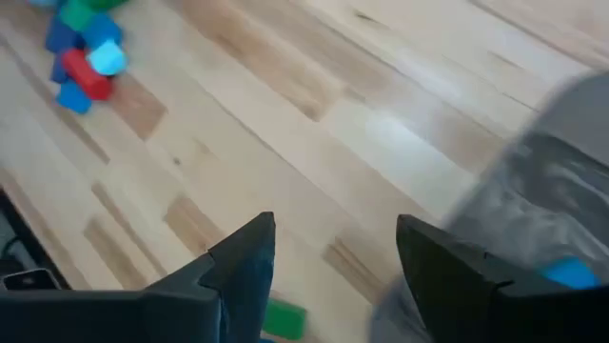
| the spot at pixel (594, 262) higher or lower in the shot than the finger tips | lower |
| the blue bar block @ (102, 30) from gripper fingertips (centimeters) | 39.4 |
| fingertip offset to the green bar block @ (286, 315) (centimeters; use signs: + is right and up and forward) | (-2.9, -14.9, +10.6) |
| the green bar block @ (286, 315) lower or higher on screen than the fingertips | lower |
